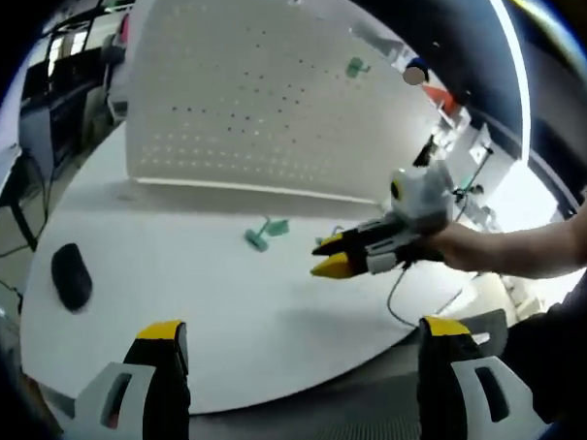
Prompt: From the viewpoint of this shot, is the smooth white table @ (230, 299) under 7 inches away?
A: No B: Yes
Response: A

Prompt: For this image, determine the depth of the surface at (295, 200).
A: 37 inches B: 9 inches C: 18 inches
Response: C

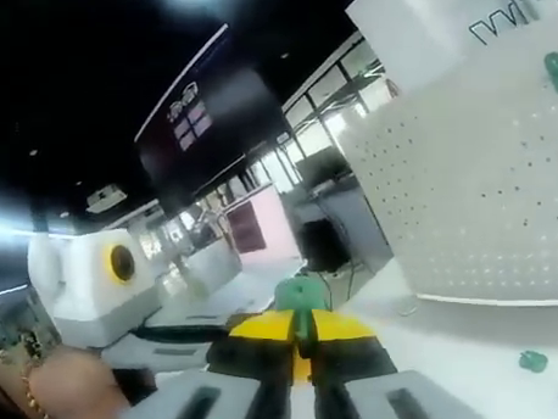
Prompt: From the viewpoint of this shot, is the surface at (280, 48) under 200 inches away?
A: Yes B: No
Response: A

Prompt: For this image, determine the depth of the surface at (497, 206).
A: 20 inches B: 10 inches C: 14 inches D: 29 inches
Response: B

